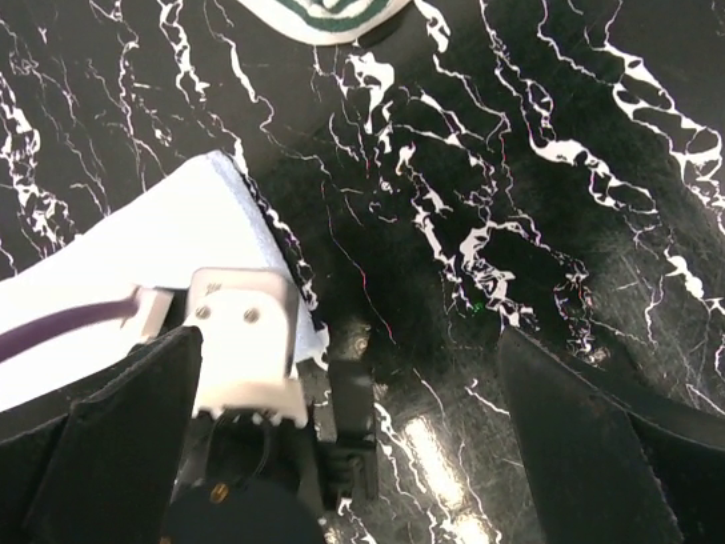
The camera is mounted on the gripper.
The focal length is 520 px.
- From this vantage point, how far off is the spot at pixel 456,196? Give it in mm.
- Looks like 360 mm.
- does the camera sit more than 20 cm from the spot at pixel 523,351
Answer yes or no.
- no
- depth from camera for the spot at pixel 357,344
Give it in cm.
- I'd estimate 39.5 cm.
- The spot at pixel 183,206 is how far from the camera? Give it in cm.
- It's about 43.1 cm away.
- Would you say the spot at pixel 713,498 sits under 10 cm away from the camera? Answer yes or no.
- yes
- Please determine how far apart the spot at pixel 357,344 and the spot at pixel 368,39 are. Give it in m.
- 0.222 m
